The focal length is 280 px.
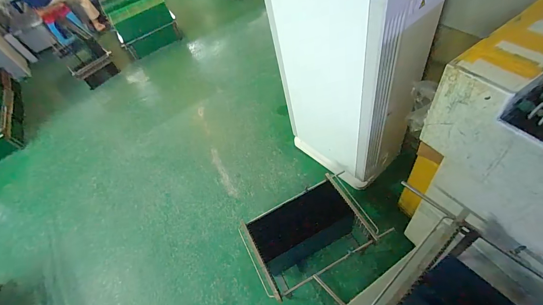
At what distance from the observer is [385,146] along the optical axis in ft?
5.49

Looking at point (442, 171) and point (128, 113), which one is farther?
point (128, 113)

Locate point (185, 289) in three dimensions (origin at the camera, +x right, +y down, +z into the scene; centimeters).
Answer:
(-47.3, 75.1, 149.9)

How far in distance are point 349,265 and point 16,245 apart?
7.362 ft

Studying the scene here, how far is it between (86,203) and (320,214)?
5.602ft

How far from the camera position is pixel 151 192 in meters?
1.96

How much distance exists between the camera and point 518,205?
69.4cm

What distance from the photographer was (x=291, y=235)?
1521 millimetres

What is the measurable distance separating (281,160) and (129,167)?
47.11 inches

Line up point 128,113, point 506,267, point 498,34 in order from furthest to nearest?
point 128,113, point 506,267, point 498,34

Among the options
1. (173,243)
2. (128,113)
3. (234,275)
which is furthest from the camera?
(128,113)

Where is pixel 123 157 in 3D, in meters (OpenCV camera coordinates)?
(-1.195, 0.045, 2.227)

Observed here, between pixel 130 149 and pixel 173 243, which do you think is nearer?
pixel 173 243

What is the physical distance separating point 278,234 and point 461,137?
1.06m

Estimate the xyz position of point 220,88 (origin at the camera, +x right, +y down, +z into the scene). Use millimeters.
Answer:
(-489, -619, 2671)

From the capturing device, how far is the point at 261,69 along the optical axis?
2748mm

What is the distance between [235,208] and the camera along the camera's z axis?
178.5cm

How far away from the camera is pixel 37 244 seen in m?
1.86

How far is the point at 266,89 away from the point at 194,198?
1.22 m

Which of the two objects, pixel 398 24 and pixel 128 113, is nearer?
pixel 398 24

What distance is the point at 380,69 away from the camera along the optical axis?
3.297 ft

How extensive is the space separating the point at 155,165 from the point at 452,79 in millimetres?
2023

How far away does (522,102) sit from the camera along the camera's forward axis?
2.103 feet
